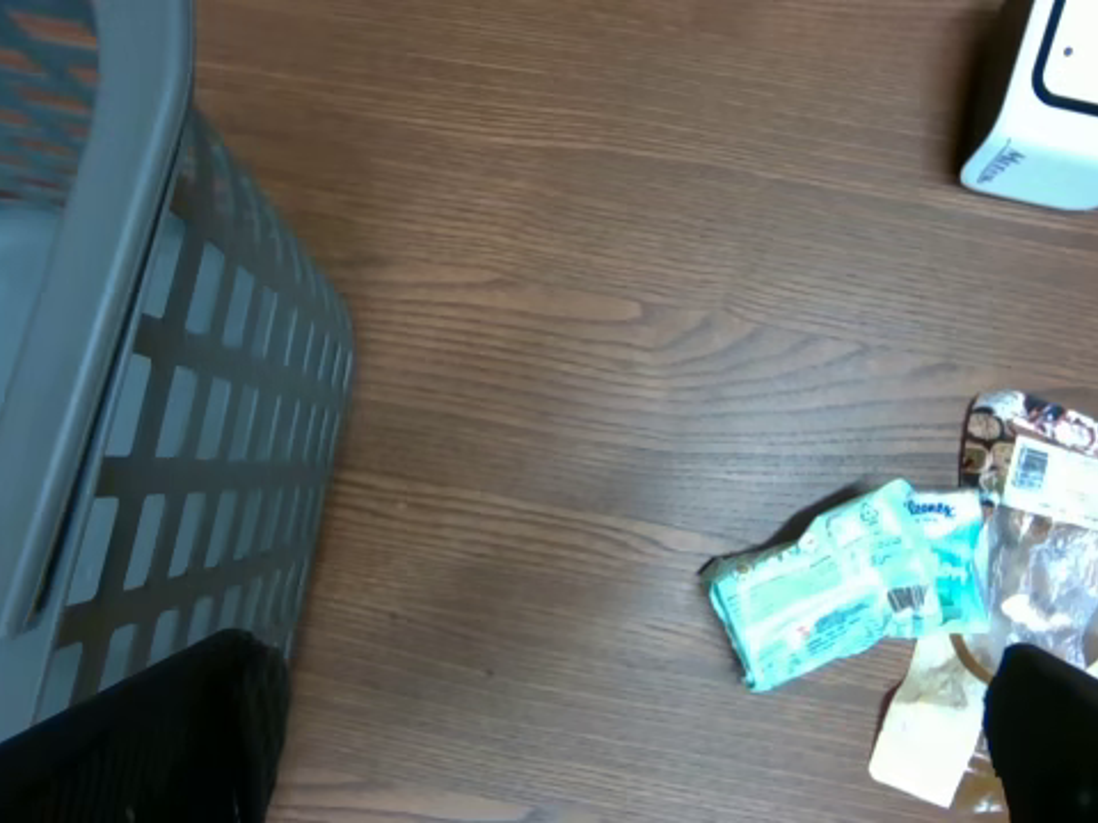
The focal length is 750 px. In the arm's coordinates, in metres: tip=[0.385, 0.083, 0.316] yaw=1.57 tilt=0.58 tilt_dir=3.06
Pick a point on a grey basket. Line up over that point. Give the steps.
Grey basket: pixel (104, 389)
Where the gripper would land: (599, 542)
Error right in the image ≈ -0.104 m
Error up in the image ≈ 0.044 m
Image right, in the arm's axes = (cos(yaw), sin(yaw)) = (cos(1.57), sin(1.57)) = (0.001, 1.000)
Image up, in the arm's axes = (-sin(yaw), cos(yaw)) = (-1.000, 0.001)
Move = error right × image right + error up × image up = -0.104 × (0.001, 1.000) + 0.044 × (-1.000, 0.001) = (-0.044, -0.104) m
Target = tip + move = (0.385, 0.083) + (-0.044, -0.104) = (0.341, -0.021) m
Distance to move = √((-0.044)² + (-0.104)²) = 0.113 m
Lined up before the move (within 0.02 m)? 0.113 ≥ 0.02, so no
